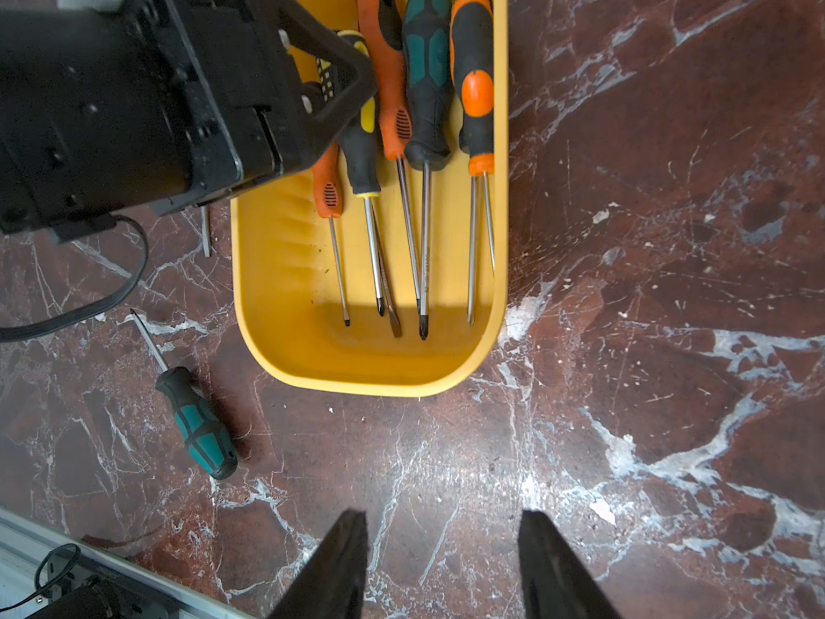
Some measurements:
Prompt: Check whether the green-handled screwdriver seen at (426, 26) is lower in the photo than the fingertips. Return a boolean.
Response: False.

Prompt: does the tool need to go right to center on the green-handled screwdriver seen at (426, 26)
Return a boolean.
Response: false

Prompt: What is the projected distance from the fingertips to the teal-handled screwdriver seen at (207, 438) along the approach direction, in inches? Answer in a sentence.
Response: The remaining forward travel before the fingers are even with the teal-handled screwdriver seen at (207, 438) is 6.2 in.

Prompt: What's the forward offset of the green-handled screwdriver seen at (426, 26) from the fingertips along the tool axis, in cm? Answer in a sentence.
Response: The remaining forward travel before the fingers are even with the green-handled screwdriver seen at (426, 26) is 18.9 cm.

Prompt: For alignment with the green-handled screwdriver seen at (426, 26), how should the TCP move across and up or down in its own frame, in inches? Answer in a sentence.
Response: Aligning the claw with the green-handled screwdriver seen at (426, 26) in the gripper frame takes 0.4 in left and 5.3 in up.

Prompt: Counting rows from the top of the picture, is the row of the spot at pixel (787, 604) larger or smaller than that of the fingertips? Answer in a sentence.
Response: The row number is larger for the spot at pixel (787, 604).

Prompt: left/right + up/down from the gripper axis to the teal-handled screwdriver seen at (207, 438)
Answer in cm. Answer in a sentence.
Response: The in-plane displacement from the gripper axis to the teal-handled screwdriver seen at (207, 438) amounts to 18.9 cm left and 12.3 cm down.

